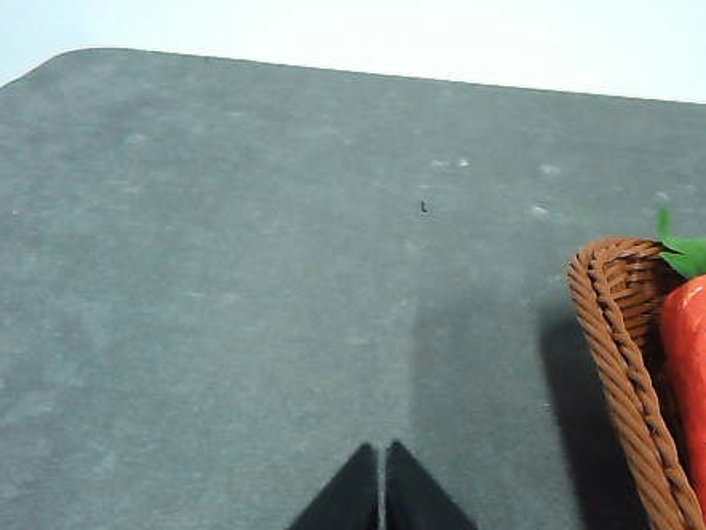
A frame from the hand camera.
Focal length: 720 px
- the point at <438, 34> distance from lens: 705 millimetres
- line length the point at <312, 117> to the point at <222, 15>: 173 millimetres
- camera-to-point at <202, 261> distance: 411 millimetres
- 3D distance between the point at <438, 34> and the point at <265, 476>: 536 millimetres
